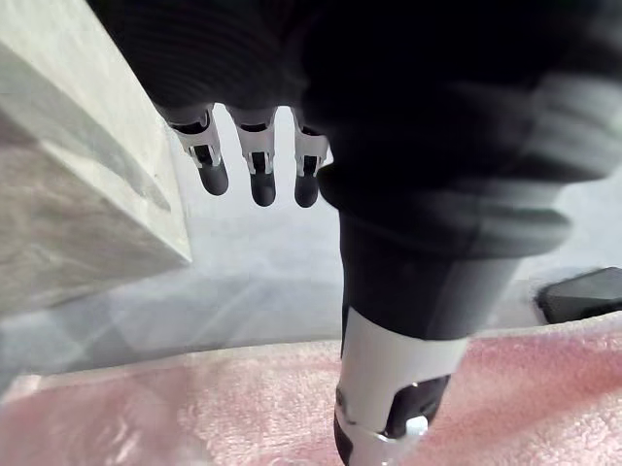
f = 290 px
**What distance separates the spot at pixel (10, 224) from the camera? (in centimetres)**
11 centimetres.

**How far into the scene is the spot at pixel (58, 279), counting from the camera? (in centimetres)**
17 centimetres.

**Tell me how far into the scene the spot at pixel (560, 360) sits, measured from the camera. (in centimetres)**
18 centimetres.

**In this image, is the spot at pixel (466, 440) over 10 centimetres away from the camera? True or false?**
True.

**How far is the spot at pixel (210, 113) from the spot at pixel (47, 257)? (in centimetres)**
11 centimetres.

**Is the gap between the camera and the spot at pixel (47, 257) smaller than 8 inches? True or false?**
True.

